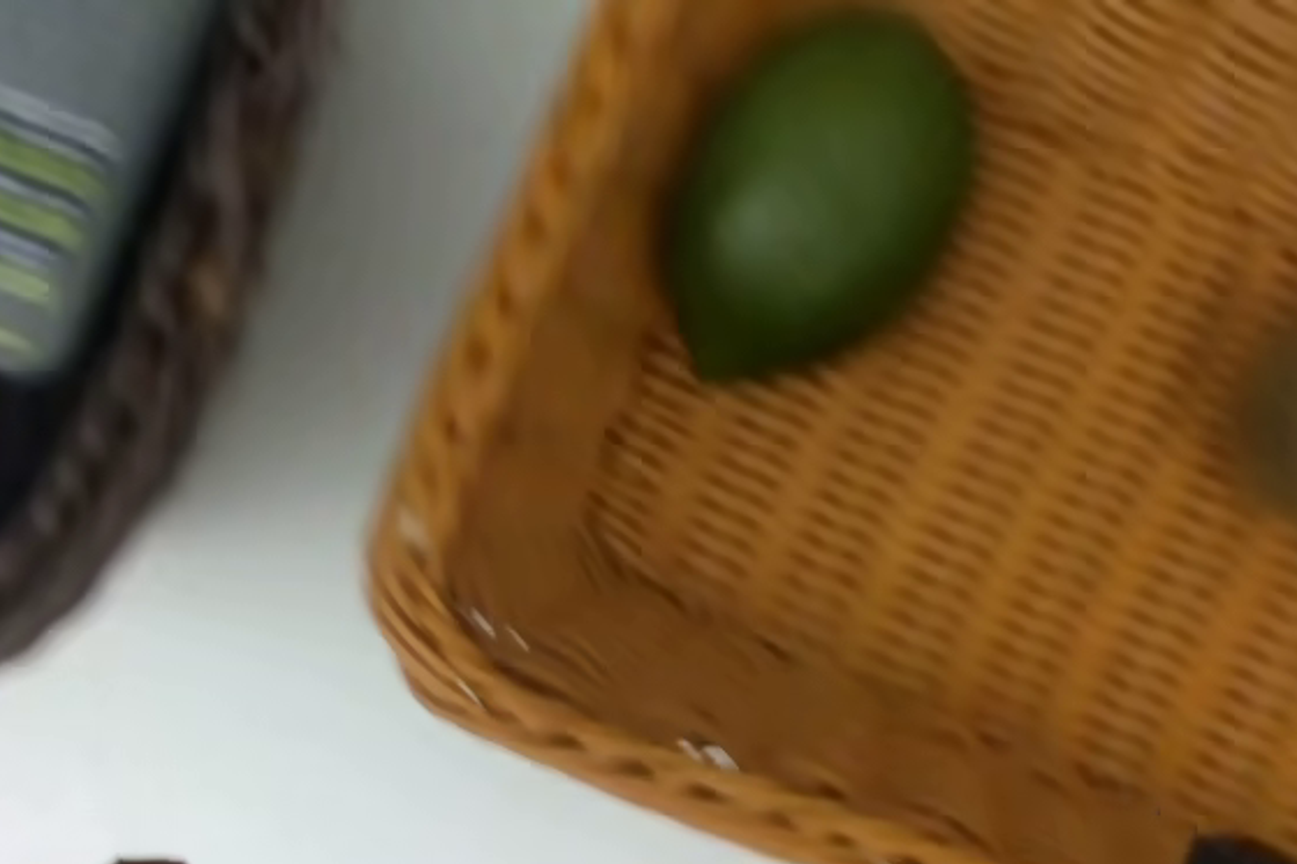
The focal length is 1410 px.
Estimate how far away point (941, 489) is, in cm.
32.1
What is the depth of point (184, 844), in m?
0.328
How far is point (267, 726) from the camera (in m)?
0.330
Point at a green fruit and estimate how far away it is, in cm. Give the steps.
Pixel: (823, 186)
Opposite edges: (704, 129), (925, 277)
Span in pixels = √((925 − 704)² + (277 − 129)²) = 266 px
Actual span ≈ 5.5 cm
Depth = focal length × actual span / span in pixels = 1410 × 5.5 / 266 = 29.2 cm
